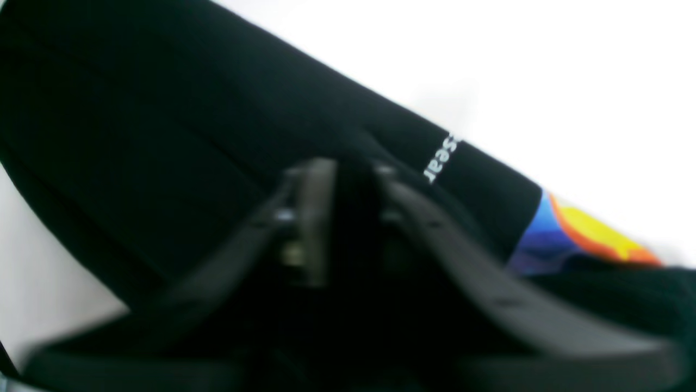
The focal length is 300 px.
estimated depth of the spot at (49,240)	19.1 cm
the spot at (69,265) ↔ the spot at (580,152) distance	32.7 cm
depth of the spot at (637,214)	17.5 cm
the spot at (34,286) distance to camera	18.9 cm
